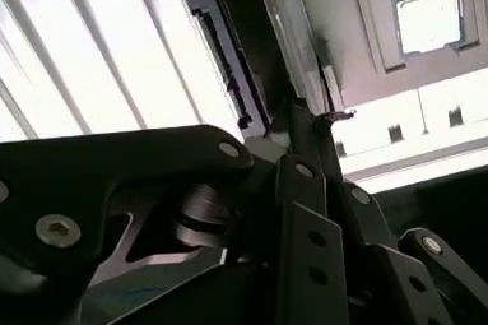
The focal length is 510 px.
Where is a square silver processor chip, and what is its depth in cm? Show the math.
Position in the image: (431, 13)
Endpoints: (399, 23), (462, 13)
Size in pixels = sqrt((462 - 399)**2 + (23 - 13)**2) = 64 px
True size ~ 3.4 cm
Depth = focal length * true size / size in pixels = 510 * 3.4 / 64 = 27.1 cm
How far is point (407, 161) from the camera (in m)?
0.35
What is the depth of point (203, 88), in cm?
32.5
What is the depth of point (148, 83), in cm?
32.4
